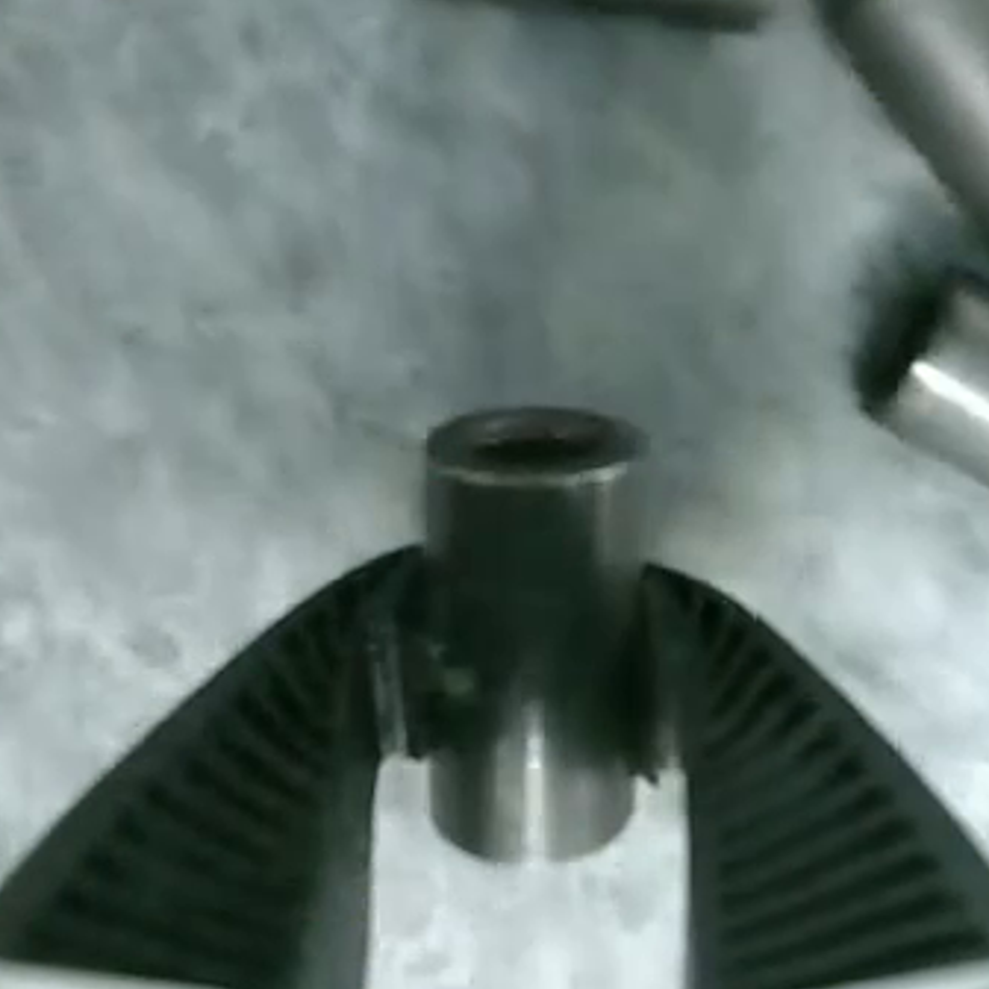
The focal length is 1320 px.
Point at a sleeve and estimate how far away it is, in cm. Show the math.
Position in the image: (525, 613)
Opposite edges: (489, 409), (538, 859)
Apparent size = √((538 - 489)² + (859 - 409)²) = 453 px
Actual size ≈ 3.8 cm
Depth = focal length · actual size / apparent size = 1320 · 3.8 / 453 = 11.1 cm
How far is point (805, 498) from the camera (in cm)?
13.6
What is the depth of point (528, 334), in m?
0.131
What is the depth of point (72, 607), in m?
0.126
